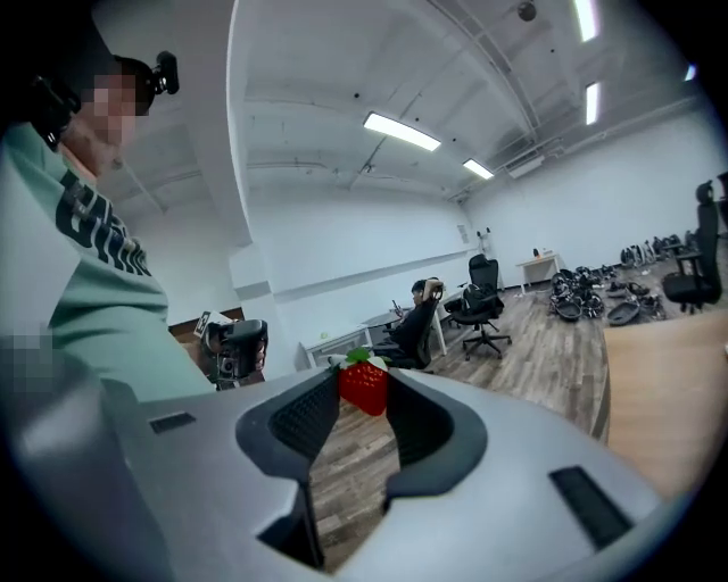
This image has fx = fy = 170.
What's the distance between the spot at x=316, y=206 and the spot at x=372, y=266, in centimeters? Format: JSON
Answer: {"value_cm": 136.0}
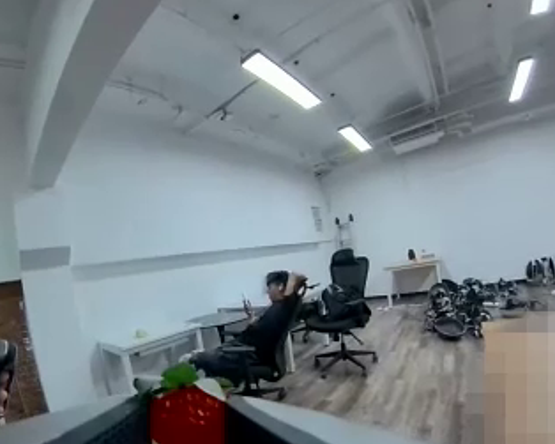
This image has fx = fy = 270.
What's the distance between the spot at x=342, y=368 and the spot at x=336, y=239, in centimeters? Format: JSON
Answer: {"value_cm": 407.9}
